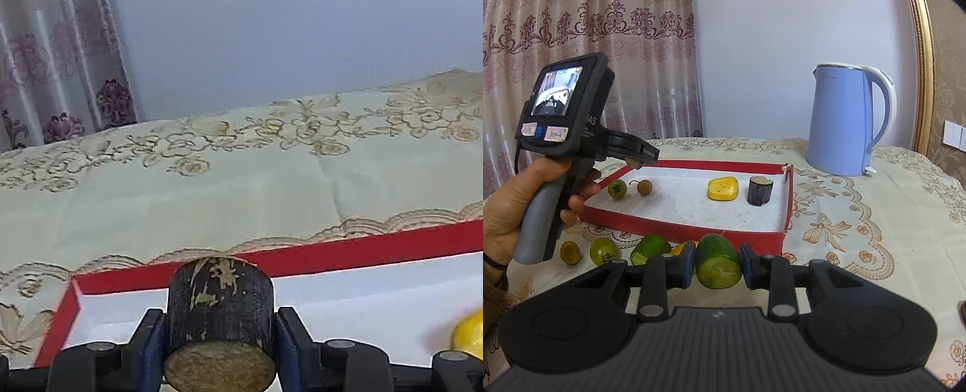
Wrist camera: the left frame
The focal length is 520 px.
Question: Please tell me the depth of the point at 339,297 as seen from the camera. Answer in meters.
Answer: 0.268

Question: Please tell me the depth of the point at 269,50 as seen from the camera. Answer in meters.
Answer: 1.123

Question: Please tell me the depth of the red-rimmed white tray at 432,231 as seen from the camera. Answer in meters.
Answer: 0.259

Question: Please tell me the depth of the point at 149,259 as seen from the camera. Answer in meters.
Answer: 0.334

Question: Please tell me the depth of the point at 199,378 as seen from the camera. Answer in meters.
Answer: 0.128

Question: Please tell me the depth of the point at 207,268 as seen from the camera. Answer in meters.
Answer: 0.141

